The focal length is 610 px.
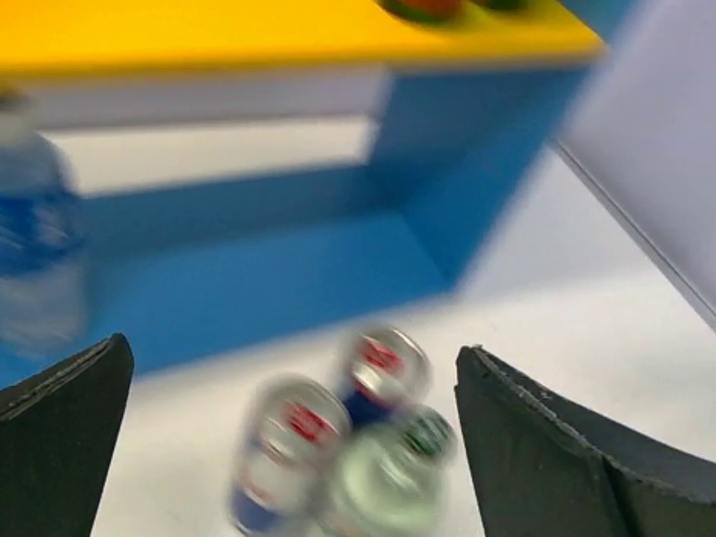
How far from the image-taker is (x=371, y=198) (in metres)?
0.654

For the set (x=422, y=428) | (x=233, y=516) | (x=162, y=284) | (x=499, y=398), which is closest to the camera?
(x=499, y=398)

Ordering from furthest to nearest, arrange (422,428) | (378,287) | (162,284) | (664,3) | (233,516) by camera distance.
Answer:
1. (664,3)
2. (378,287)
3. (162,284)
4. (233,516)
5. (422,428)

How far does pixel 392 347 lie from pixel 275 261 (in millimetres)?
215

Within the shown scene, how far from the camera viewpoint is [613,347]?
0.628 meters

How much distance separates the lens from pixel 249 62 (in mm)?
292

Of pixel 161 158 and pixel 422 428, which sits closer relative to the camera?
pixel 422 428

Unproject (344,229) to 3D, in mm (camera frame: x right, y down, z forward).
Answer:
(-14, -39, 613)

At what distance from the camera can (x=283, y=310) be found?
52.5 cm

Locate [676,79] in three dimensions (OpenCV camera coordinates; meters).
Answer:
(0.392, -0.233, 0.773)

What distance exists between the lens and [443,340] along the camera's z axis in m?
0.568

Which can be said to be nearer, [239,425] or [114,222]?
[239,425]

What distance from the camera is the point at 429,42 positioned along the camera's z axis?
1.125 ft

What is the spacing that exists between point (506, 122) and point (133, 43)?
31.9 centimetres

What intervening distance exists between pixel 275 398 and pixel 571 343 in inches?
15.19

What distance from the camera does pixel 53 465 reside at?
10.3cm

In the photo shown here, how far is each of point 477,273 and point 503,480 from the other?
0.536 m

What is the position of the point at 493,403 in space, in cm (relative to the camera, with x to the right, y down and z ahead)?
(2.7, 2.7, 12.2)

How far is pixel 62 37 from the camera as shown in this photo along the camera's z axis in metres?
0.254

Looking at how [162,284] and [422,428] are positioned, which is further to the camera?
[162,284]

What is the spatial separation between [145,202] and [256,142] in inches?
6.36

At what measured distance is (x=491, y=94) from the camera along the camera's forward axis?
1.649 feet

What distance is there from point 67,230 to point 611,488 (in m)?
0.360
